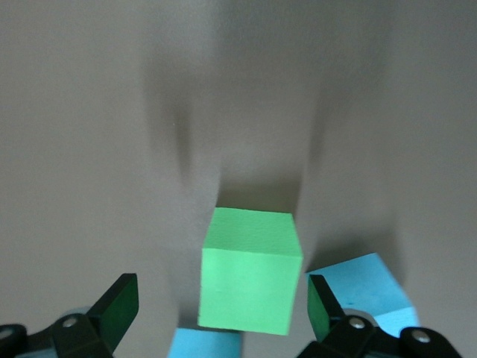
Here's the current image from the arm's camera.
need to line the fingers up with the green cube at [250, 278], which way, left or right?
Right
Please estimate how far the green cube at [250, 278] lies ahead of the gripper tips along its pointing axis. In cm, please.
1.3cm
